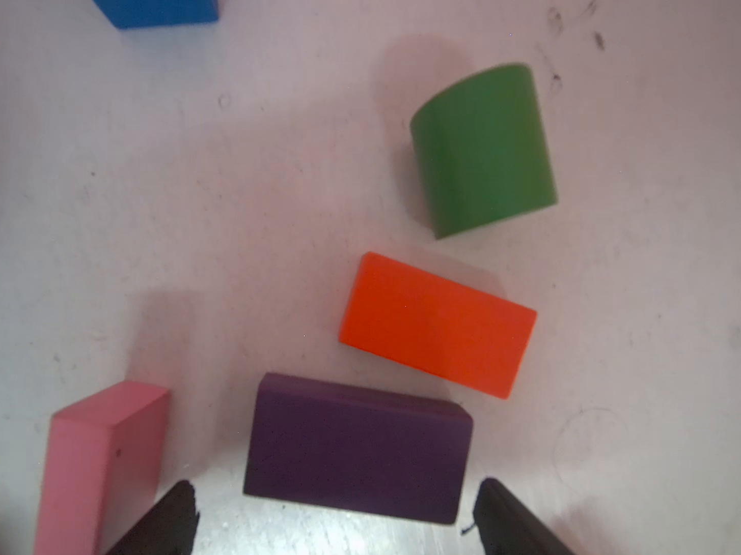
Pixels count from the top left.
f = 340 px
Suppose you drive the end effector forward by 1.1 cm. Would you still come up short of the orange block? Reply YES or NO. YES
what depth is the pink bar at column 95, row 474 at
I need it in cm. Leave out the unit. 7.9
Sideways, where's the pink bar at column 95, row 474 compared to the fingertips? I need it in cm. 5.6 left
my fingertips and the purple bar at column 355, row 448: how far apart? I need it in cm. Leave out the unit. 1.3
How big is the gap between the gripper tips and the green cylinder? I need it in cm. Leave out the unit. 9.2
